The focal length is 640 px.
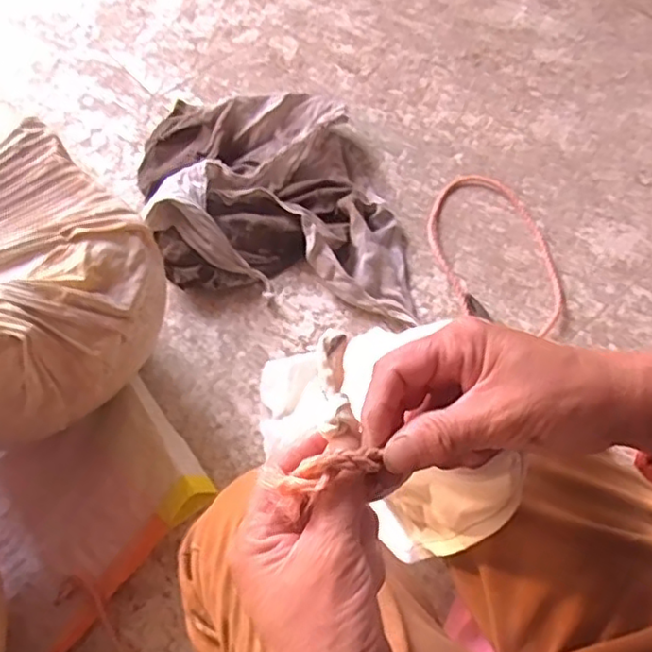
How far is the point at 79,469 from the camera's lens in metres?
0.799

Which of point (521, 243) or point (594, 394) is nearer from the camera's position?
point (594, 394)

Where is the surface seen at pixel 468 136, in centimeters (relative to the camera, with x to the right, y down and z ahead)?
(24.2, -32.2, 108.2)

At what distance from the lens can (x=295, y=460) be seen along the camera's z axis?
0.953 ft

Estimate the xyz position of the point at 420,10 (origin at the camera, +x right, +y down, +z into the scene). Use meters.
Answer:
(0.187, -0.619, 1.250)

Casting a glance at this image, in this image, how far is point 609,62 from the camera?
45.14 inches

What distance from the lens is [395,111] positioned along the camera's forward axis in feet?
3.678

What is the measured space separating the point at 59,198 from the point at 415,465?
0.567 metres

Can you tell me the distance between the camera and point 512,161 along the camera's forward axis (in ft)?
3.421

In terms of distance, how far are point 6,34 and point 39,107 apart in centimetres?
27.3

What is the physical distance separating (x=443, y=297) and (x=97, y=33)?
0.913 meters

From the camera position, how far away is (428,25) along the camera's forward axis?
1.225 meters

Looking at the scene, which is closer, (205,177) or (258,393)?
(258,393)

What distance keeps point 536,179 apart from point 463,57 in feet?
1.024

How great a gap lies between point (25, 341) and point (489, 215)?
69.3 cm

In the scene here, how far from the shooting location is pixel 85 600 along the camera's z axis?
0.751 m

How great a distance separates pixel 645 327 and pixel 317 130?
56.4 cm

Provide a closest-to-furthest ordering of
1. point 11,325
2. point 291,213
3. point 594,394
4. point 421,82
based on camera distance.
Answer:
point 594,394, point 11,325, point 291,213, point 421,82

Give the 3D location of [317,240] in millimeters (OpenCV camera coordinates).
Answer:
(-12, -124, 923)

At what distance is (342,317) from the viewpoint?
0.917 metres

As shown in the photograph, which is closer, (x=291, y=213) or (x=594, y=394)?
(x=594, y=394)

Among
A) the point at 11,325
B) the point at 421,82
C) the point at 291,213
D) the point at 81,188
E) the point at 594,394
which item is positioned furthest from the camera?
the point at 421,82

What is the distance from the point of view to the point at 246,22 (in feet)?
4.220
